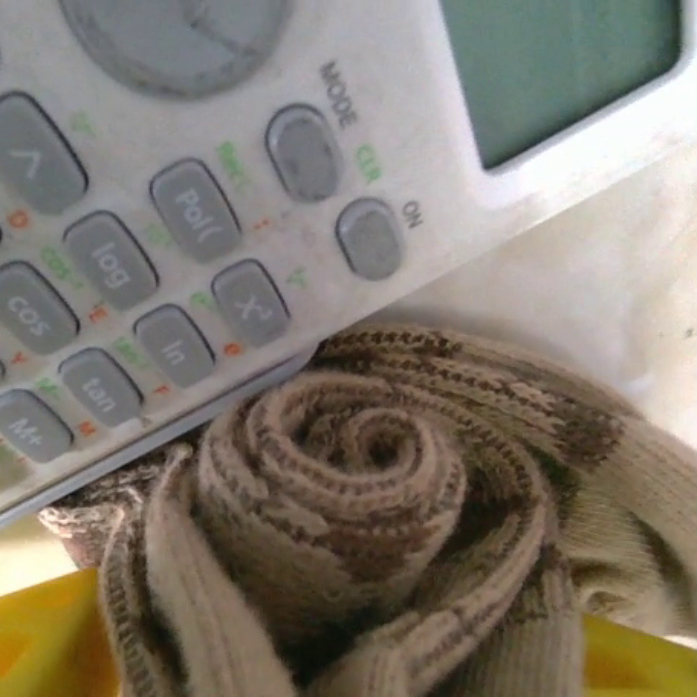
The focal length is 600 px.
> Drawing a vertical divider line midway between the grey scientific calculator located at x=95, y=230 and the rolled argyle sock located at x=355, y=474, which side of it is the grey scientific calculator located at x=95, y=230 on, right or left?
Left
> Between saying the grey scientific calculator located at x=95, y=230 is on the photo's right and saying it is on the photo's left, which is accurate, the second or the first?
The second
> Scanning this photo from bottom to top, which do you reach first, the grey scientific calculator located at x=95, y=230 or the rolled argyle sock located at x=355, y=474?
The rolled argyle sock
